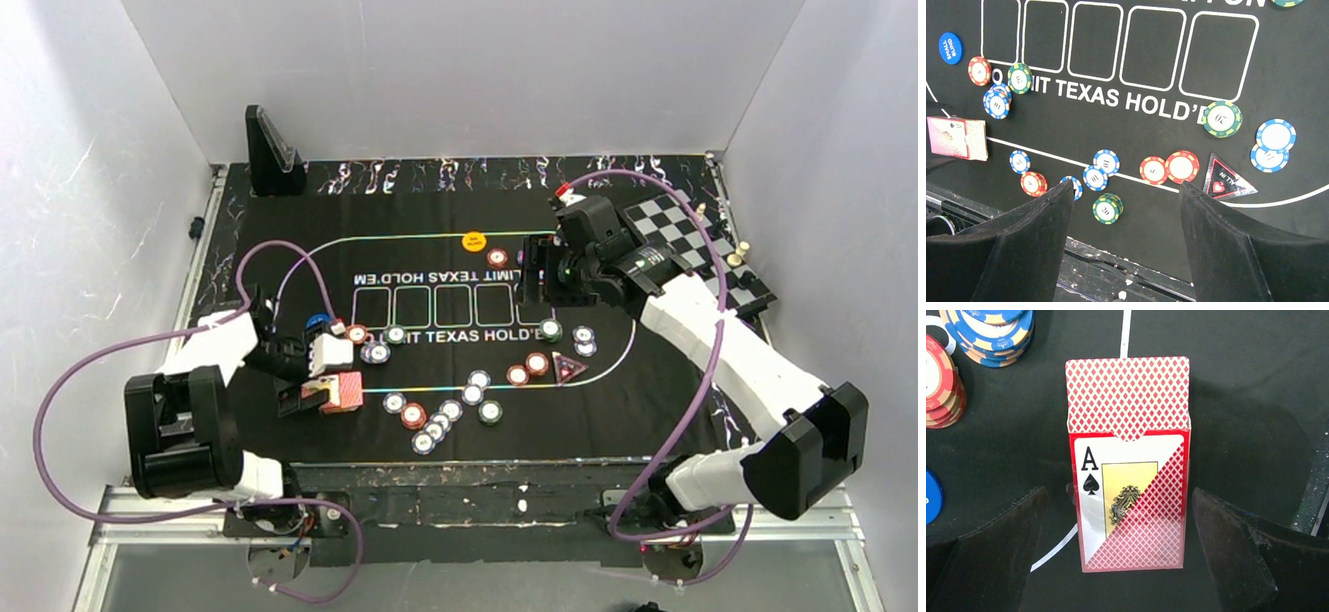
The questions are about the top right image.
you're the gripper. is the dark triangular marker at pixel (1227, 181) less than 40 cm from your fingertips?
Yep.
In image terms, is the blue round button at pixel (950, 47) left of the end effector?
Yep.
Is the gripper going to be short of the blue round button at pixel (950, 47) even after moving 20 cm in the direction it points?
Yep.
